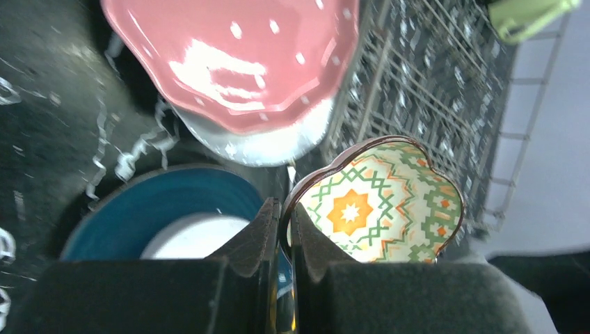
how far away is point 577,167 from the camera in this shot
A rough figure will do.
Roughly 58 centimetres.

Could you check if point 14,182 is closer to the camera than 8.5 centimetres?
No.

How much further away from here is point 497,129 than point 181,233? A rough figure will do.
Depth difference is 44 centimetres.

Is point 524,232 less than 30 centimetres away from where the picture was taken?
No.

